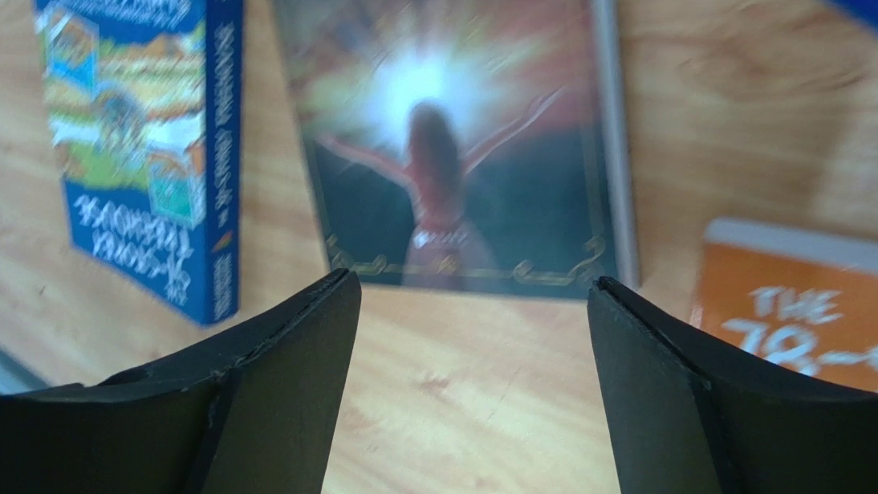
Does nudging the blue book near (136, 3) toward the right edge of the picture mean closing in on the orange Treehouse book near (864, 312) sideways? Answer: yes
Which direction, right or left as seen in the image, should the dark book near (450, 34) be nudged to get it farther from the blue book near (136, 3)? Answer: right
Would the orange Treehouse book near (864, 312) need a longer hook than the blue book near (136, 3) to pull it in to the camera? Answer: no
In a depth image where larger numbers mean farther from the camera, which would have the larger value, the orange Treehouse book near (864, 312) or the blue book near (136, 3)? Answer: the blue book
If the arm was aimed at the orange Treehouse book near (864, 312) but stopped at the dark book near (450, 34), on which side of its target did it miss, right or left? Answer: left
